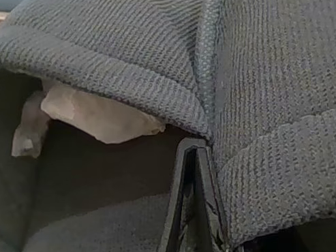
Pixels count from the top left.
depth at the point at column 162, row 60: 0.139 m
measured depth of the point at column 208, row 58: 0.140 m
distance from camera to the point at column 187, row 63: 0.142 m
distance camera to the point at column 125, row 50: 0.139 m
